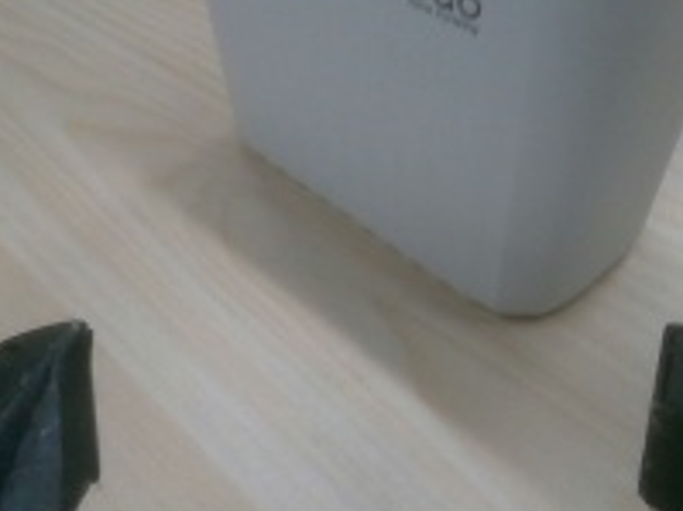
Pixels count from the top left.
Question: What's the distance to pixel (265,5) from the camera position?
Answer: 21.1 cm

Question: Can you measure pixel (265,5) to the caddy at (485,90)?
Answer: 7.6 cm

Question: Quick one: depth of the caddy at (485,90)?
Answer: 16.7 cm

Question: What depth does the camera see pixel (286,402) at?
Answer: 20.8 cm

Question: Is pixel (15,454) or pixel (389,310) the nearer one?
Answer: Pixel (15,454)

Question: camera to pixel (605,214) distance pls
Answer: 19.8 cm

